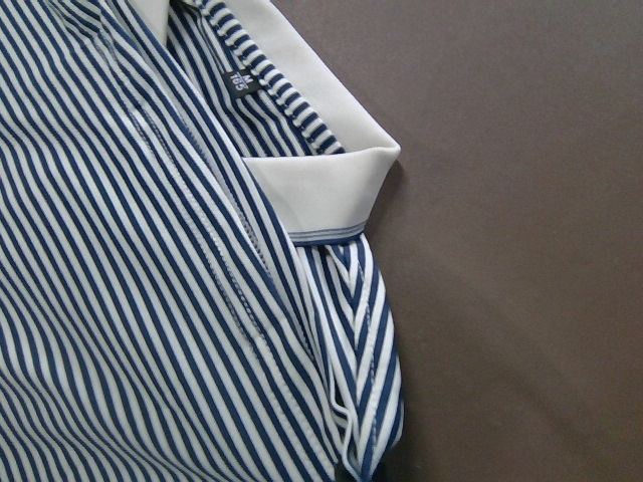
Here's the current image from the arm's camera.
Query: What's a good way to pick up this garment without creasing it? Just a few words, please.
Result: Lift it gently with both hands
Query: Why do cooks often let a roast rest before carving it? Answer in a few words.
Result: To keep the juices in
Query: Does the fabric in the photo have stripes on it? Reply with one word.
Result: Yes
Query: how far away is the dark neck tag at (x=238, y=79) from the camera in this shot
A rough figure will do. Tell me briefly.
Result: Looking through the camera, the dark neck tag at (x=238, y=79) is about 223 millimeters away.
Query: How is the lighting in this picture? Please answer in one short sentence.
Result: The lighting is soft and rather dim, with no harsh glare.
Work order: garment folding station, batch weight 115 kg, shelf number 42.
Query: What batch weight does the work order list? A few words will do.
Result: 115 kg
